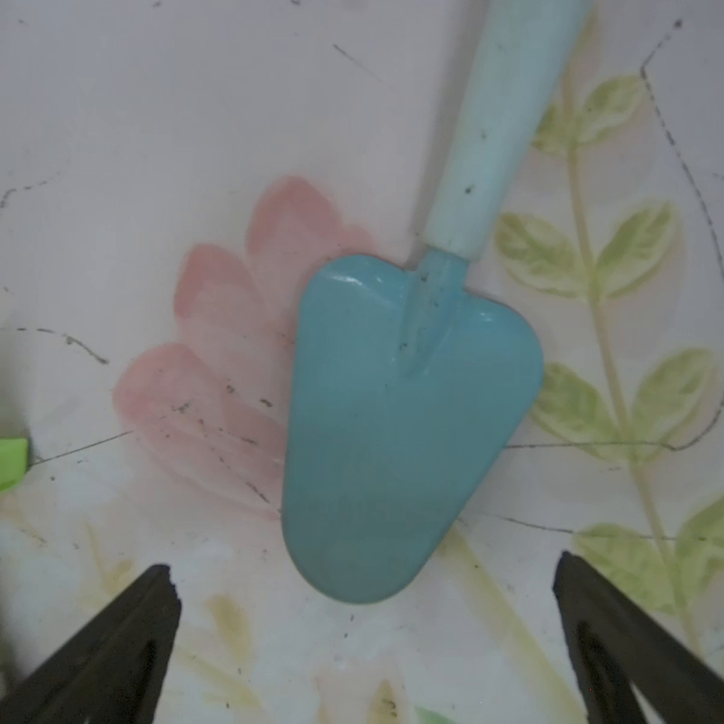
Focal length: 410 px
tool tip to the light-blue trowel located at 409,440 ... 4.1 centimeters
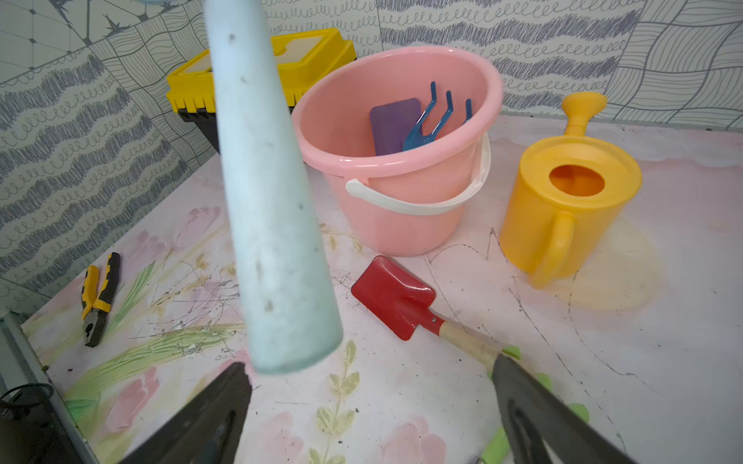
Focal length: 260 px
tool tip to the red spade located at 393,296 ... 23.8 centimeters
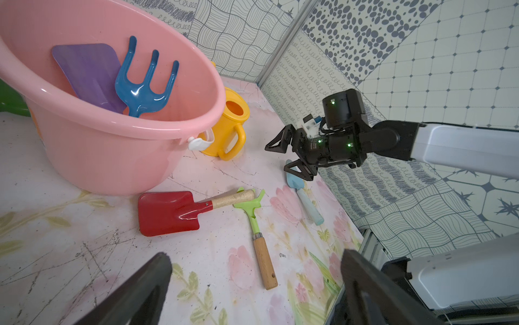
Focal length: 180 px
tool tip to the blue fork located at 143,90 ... 29.3 centimeters
